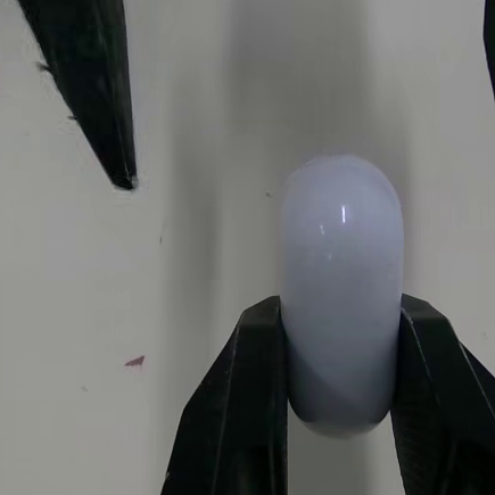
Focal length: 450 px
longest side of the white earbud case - 4.9 cm
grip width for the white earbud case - 2.0 cm
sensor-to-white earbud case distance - 7.0 cm
